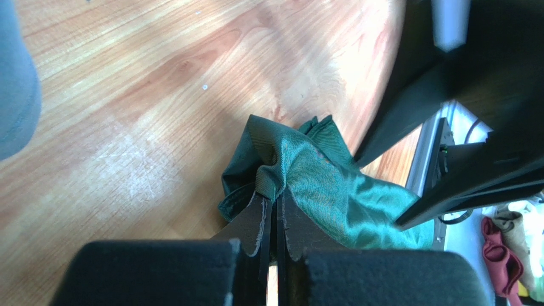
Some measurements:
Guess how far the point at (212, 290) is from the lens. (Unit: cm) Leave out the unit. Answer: 3.0
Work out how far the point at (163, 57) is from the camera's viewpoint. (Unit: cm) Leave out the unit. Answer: 14.5
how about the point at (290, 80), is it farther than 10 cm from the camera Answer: yes
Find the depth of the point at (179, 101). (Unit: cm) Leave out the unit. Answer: 14.8
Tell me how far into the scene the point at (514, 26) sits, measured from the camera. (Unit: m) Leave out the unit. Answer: 0.109
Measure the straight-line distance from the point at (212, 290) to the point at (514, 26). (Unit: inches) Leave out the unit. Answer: 5.7
